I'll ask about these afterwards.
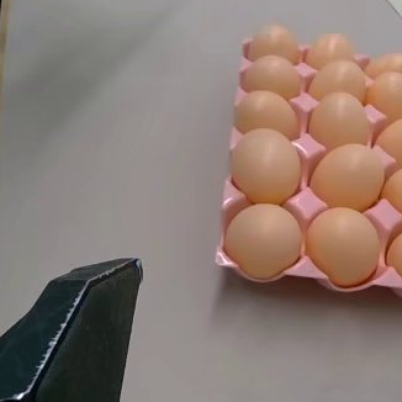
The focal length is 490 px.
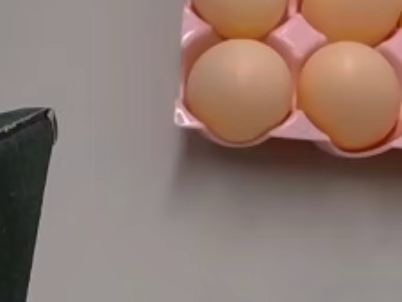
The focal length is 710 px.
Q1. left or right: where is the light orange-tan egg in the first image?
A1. right

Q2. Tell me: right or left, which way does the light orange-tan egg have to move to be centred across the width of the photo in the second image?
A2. left

